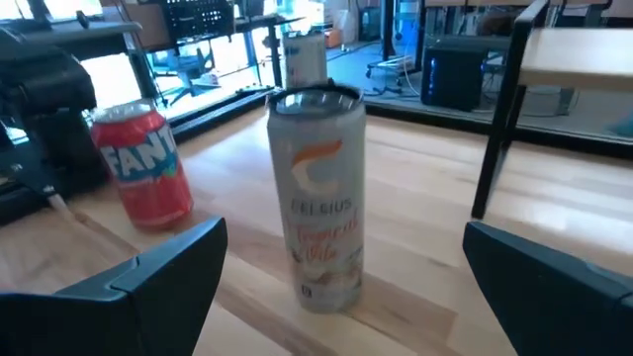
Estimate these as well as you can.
how far is the red Fanta can off the gripper centerline, left or right?
17.3 centimeters left or so.

Is the red Fanta can still farther away than 9.7 centimeters along the line the tool tip is pointing?
Yes

